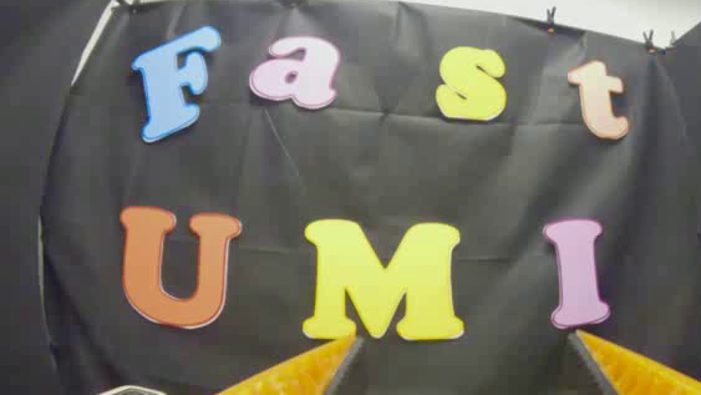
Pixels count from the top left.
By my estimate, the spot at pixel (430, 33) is 104.3 cm from the camera.
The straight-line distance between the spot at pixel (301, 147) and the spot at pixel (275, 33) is 42.8 cm.
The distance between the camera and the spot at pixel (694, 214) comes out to 78.7 cm.
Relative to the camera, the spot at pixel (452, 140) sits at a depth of 95.2 cm.
